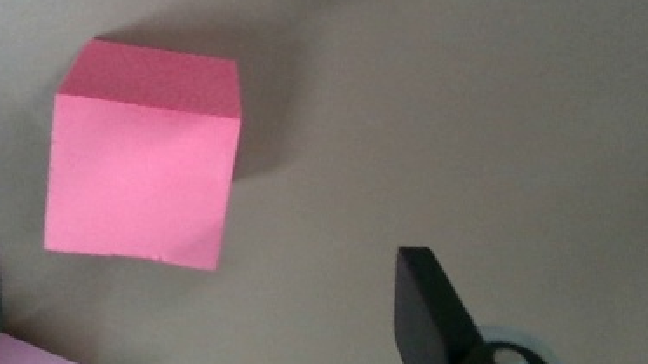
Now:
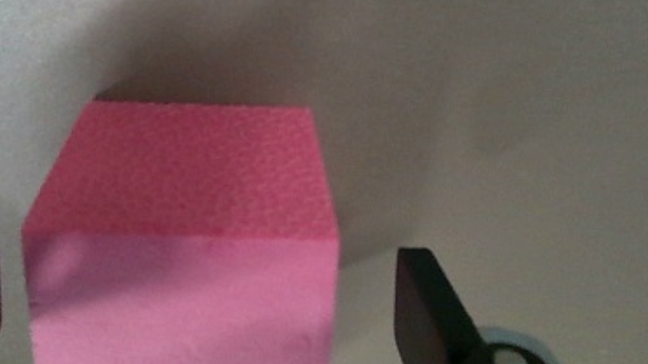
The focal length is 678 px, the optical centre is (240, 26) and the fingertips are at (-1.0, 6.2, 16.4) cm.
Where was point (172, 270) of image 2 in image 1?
[142, 127]
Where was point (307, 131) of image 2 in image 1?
[231, 71]
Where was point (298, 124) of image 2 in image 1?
[227, 67]
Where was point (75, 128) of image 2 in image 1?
[84, 49]
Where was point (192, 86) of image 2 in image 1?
[162, 42]
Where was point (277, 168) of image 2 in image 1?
[210, 85]
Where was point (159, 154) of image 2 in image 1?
[137, 70]
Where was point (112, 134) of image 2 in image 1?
[108, 56]
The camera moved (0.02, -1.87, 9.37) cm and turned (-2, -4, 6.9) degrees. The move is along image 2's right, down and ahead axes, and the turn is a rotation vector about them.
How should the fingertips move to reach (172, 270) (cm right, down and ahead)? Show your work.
In image 1: (142, 127)
Lens distortion: small
Without the rotation = (142, 127) rotated by (2, 4, -6.9) degrees = (201, 110)
Parallax in y = 110 − 270 = -160 px
Pixels from centre = 110 − 26 = 84 px
Depth = (focal length × move down − pixels from centre × move ahead) / parallax = (678 × (-1.87) − 84 × 9.37) / (-160) = (-1267.86 − 787.08) / (-160) = -2054.94 / (-160) = 12.8 cm
Right of the camera = (x − centre x) × depth / focal length = (172 − 240) × 12.8 / 678 = -1.3 cm
Down from the camera = (y − centre y) × depth / focal length = (270 − 26) × 12.8 / 678 = 4.6 cm
Offset = (right, down, depth) − fingertips = (-1.3, 4.6, 12.8) − (-1.0, 6.2, 16.4) = (-0.3, -1.6, -3.6) cm
Between the fingers? no
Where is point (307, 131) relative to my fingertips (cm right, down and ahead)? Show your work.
In image 1: (231, 71)
Lens distortion: small
Without the rotation = (231, 71) rotated by (2, 4, -6.9) degrees = (282, 45)
Parallax in y = 45 − 131 = -86 px
Pixels from centre = 45 − 26 = 19 px
Depth = (focal length × move down − pixels from centre × move ahead) / parallax = (678 × (-1.87) − 19 × 9.37) / (-86) = (-1267.86 − 178.03) / (-86) = -1445.89 / (-86) = 16.8 cm
Right of the camera = (x − centre x) × depth / focal length = (307 − 240) × 16.8 / 678 = 1.7 cm
Down from the camera = (y − centre y) × depth / focal length = (131 − 26) × 16.8 / 678 = 2.6 cm
Offset = (right, down, depth) − fingertips = (1.7, 2.6, 16.8) − (-1.0, 6.2, 16.4) = (2.7, -3.6, 0.4) cm
Between the fingers? no
